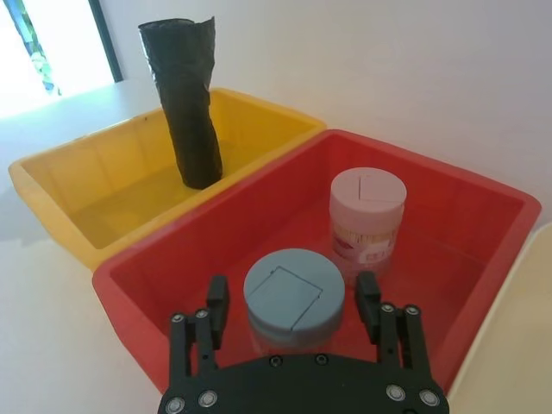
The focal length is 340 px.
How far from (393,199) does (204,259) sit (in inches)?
5.51

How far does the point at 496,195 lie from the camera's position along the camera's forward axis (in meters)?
0.24

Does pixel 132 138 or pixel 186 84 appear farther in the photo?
pixel 132 138

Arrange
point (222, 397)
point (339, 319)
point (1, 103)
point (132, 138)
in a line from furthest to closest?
point (1, 103) > point (132, 138) > point (339, 319) > point (222, 397)

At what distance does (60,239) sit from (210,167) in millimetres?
160

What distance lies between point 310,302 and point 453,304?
0.14 m

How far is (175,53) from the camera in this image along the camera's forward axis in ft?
0.90

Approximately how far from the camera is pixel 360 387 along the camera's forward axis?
0.10m

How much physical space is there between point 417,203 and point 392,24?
0.16m

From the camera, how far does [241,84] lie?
19.14 inches

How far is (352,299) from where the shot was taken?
253 mm

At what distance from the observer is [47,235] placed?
1.069ft

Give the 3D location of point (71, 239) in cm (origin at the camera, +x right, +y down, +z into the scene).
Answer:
(-13.5, 2.2, 22.2)

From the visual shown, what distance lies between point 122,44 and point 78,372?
25.59 inches

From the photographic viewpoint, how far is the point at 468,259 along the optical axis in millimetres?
273

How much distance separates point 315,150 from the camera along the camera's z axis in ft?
1.01

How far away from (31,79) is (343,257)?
2011 mm

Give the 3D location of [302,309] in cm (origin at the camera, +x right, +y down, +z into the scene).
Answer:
(1.2, 4.7, 15.5)

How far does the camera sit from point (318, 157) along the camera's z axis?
0.31m

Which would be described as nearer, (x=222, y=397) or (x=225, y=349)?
(x=222, y=397)

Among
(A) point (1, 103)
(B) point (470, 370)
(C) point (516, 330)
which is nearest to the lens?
(B) point (470, 370)

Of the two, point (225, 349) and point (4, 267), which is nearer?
point (225, 349)

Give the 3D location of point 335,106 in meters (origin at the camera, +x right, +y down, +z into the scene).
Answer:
(0.069, -0.115, 0.392)
